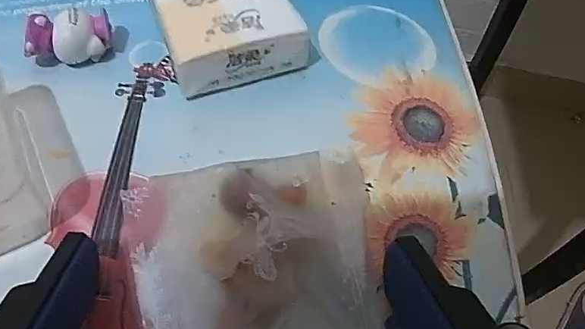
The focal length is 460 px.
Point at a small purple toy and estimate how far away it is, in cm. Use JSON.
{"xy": [79, 36], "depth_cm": 16.3}
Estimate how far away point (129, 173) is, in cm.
14.2
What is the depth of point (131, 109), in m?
0.159
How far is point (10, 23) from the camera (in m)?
0.192
